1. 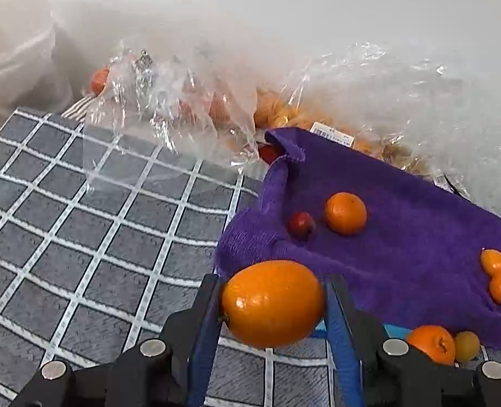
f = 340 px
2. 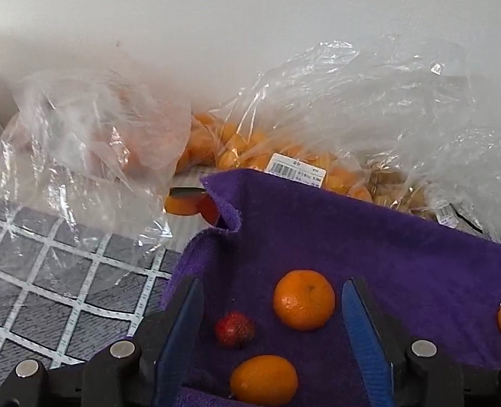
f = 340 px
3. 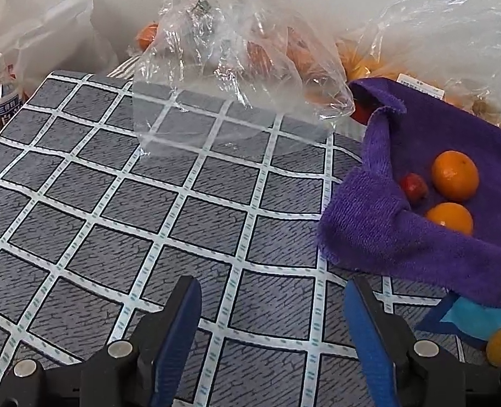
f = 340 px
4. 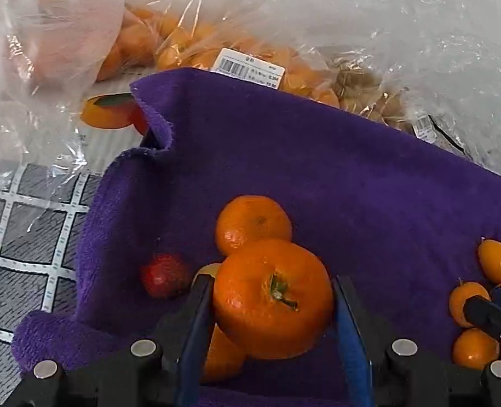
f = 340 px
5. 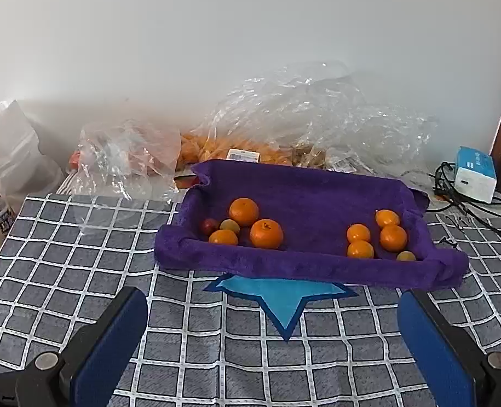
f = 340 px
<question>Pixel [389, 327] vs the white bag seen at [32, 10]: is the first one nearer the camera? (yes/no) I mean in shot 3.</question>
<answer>Yes.</answer>
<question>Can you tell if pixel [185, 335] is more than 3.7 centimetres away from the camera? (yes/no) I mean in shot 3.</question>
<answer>Yes.</answer>
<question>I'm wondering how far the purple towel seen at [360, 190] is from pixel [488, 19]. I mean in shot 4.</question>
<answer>Somewhere around 31.1 centimetres.</answer>
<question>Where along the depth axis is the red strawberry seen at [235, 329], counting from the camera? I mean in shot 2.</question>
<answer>Roughly 18.5 centimetres from the viewpoint.</answer>
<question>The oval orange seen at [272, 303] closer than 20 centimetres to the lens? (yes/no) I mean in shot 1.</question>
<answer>Yes.</answer>
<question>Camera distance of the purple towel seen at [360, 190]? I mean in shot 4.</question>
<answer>About 24.5 centimetres.</answer>
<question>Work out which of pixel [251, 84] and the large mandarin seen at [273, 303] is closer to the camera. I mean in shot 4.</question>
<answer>Closer: the large mandarin seen at [273, 303]</answer>
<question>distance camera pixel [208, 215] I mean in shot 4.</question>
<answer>I'd say 19.8 centimetres.</answer>
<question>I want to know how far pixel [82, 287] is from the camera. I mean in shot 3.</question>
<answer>Maybe 14.3 centimetres.</answer>
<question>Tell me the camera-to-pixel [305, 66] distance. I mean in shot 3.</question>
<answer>It's about 26.7 centimetres away.</answer>
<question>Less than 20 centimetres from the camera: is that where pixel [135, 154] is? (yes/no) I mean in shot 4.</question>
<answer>Yes.</answer>
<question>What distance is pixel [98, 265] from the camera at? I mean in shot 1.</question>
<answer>21.1 centimetres, roughly.</answer>
